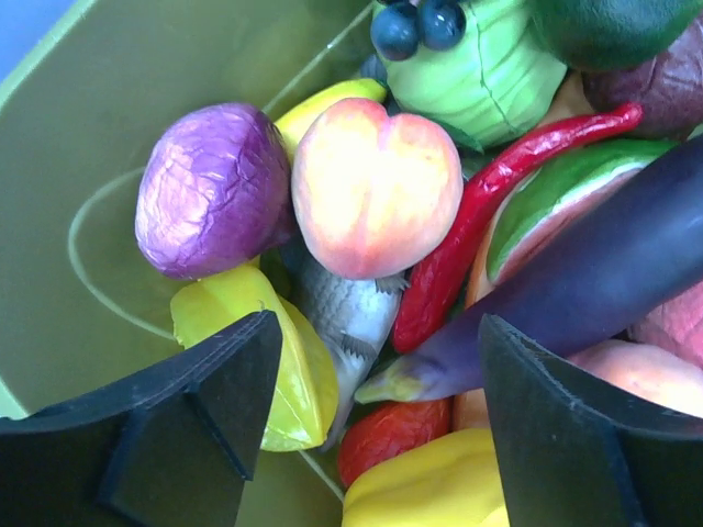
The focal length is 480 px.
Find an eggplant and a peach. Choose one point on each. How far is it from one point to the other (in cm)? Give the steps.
Eggplant: pixel (698, 205), depth ~ 16.0 cm
Peach: pixel (377, 172), depth ~ 17.7 cm
Gap in the image plane ~ 11.0 cm
Depth gap = 17.7 - 16.0 = 1.7 cm
Distance = sqrt(gap in the image plane**2 + depth gap**2) = sqrt(11.0**2 + 1.7**2) = 11.1 cm
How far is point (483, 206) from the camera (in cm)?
21.9
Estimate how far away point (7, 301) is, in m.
0.155
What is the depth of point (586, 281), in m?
0.175
